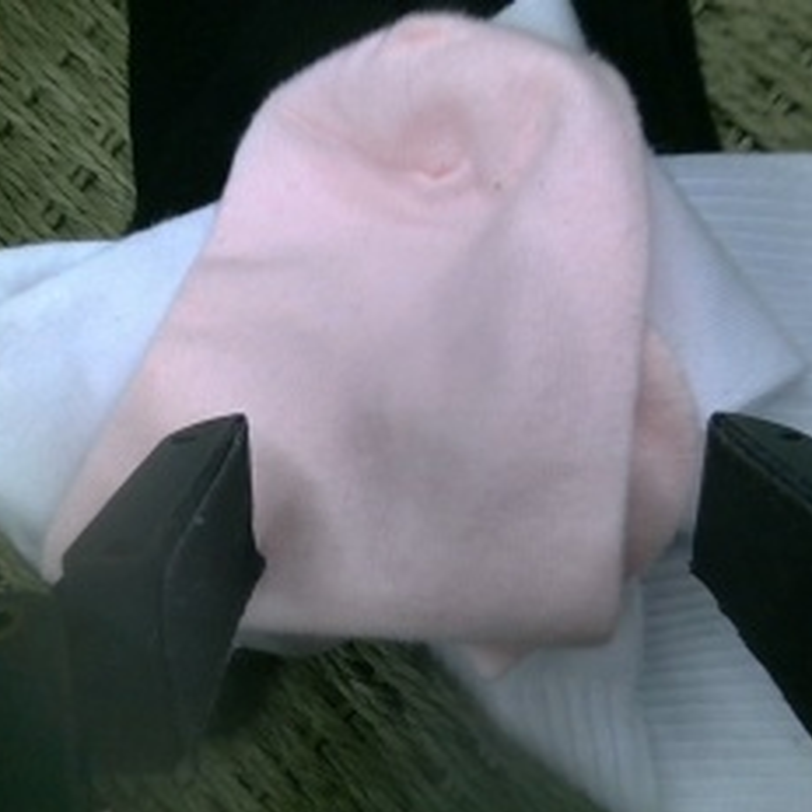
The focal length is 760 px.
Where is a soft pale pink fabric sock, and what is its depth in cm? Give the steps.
Location: (407, 316)
Edges: (189, 277), (691, 418)
Span in pixels = √((691 - 189)² + (418 - 277)²) = 521 px
Physical span ≈ 8.3 cm
Distance from the camera = focal length · physical span / span in pixels = 760 · 8.3 / 521 = 12.1 cm
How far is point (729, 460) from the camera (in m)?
0.09
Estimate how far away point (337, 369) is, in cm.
9.8
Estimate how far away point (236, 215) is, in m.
0.13
